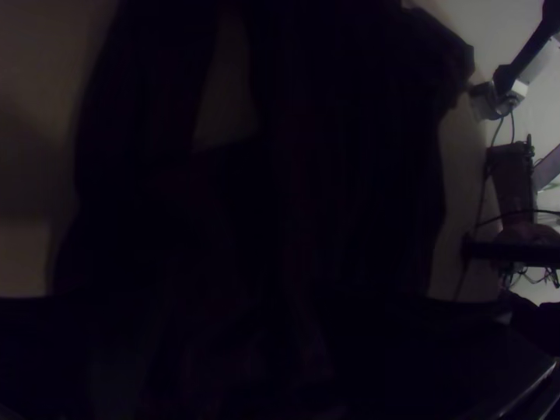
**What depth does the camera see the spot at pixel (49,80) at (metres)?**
0.113 metres

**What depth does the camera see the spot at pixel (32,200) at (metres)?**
0.111 metres

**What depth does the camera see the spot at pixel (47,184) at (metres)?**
0.117 metres

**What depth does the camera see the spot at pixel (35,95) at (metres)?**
0.109 metres

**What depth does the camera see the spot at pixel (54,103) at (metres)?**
0.117 metres

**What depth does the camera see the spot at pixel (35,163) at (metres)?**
0.112 metres

